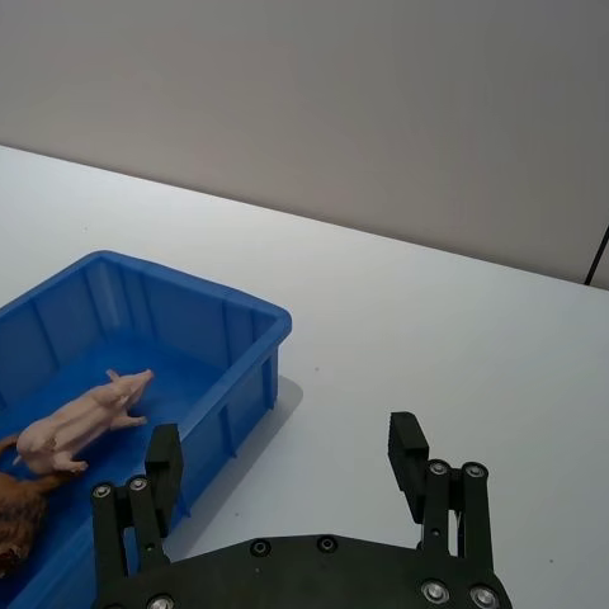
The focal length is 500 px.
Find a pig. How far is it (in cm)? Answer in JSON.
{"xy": [48, 444], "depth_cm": 28.3}
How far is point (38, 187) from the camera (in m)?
0.660
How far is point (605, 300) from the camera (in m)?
0.435
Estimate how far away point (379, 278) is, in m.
0.474
